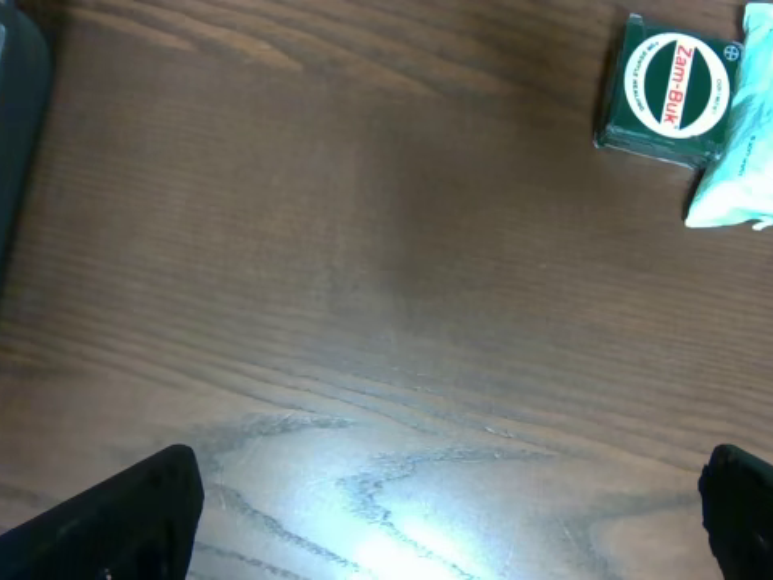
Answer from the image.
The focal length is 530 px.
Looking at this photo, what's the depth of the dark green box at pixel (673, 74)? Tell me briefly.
10.5 inches.
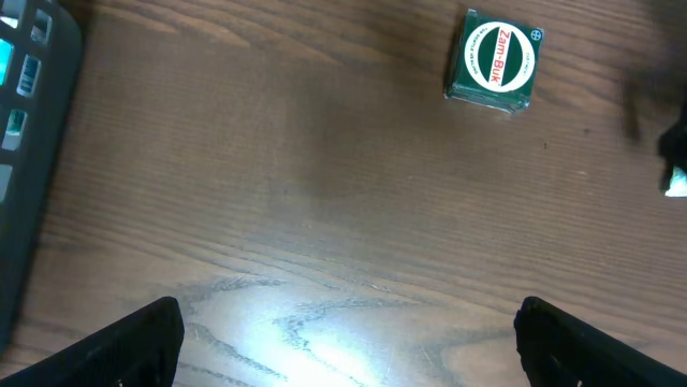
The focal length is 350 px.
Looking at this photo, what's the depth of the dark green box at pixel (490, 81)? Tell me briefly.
10.4 inches.
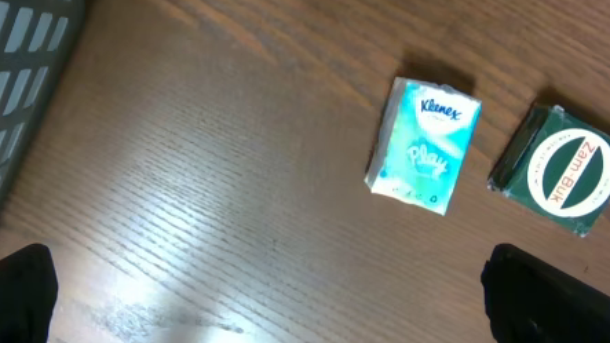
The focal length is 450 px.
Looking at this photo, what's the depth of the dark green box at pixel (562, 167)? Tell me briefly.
10.9 inches.
